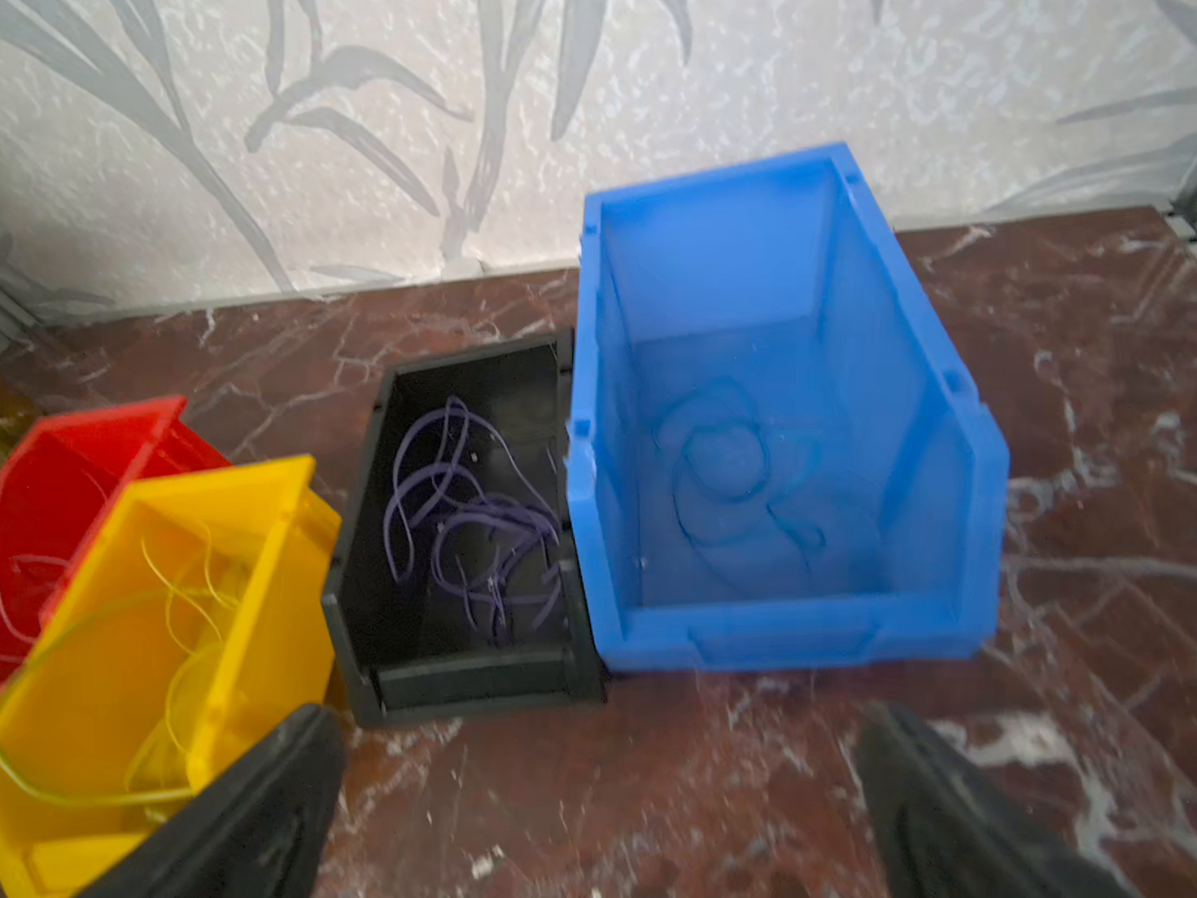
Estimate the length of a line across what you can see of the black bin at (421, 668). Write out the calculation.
True size ≈ 18.1 cm
Opposite edges: (437, 358), (469, 713)
Size in the image = √((469 - 437)² + (713 - 358)²) = 356 px
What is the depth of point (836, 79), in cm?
39.6
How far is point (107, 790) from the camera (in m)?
0.278
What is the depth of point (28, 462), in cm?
36.6
